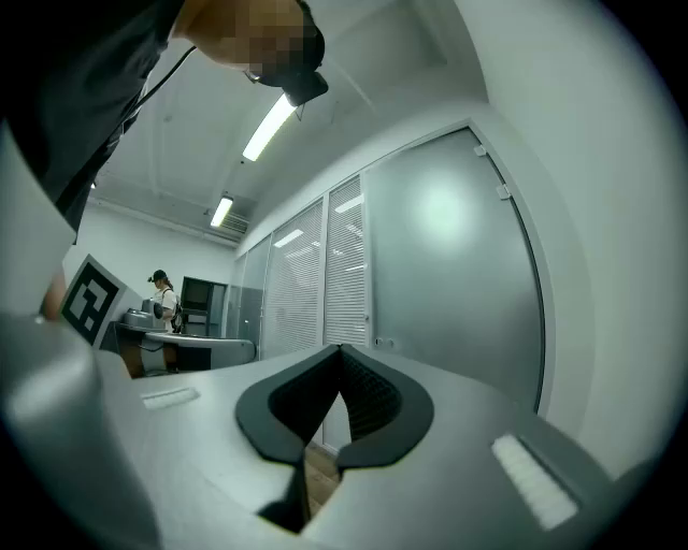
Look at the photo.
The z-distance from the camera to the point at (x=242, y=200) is 3.09 meters.
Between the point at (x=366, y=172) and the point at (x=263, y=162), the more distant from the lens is the point at (x=263, y=162).
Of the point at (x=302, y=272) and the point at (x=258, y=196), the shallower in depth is the point at (x=302, y=272).
